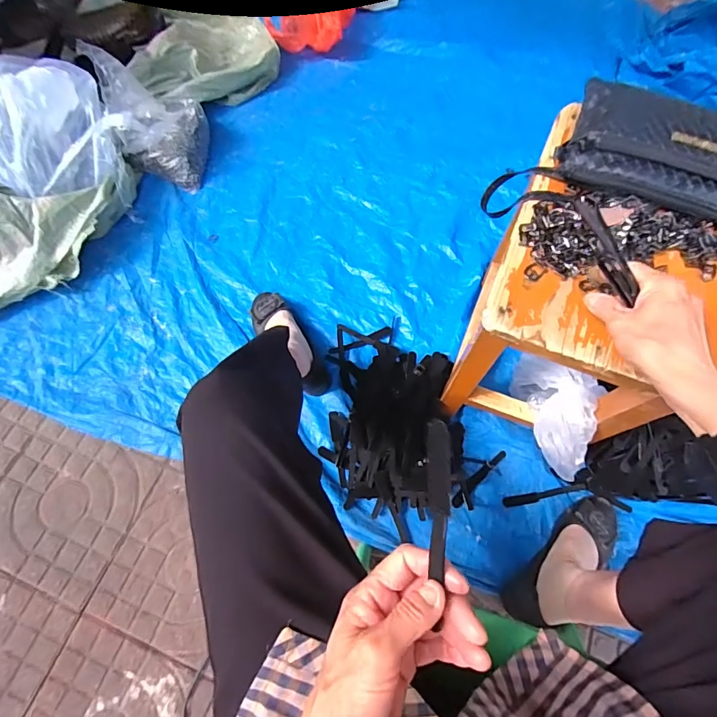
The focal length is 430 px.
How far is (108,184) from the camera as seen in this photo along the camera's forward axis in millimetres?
880

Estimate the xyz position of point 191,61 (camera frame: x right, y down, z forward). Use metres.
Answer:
(-0.411, -0.728, 1.050)

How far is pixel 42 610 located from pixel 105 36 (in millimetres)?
1337

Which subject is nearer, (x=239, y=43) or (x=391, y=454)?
(x=391, y=454)

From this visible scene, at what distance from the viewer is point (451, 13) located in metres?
1.17

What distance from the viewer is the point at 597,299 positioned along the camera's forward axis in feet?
1.31

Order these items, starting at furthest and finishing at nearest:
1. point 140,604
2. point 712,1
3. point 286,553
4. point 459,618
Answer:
point 712,1, point 140,604, point 286,553, point 459,618

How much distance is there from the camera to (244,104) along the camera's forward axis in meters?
1.07

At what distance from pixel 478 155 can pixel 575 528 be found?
32.70 inches

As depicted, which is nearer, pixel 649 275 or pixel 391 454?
pixel 649 275

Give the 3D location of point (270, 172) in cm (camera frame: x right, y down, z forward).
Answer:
(-20.8, -44.0, 101.1)

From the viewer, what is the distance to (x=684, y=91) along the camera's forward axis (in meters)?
1.02

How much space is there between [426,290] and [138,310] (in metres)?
0.59

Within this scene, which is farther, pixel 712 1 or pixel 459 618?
pixel 712 1

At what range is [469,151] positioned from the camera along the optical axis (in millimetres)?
1026

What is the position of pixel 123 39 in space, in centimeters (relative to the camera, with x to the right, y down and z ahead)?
(-62.0, -84.3, 113.1)

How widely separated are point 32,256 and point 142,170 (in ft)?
0.98

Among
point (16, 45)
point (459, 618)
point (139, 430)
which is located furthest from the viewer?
point (16, 45)

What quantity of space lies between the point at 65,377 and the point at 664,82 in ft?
4.93

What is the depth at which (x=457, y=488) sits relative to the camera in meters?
0.73

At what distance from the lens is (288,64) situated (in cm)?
114.3

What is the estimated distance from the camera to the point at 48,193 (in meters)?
0.86

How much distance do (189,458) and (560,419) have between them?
45.8cm
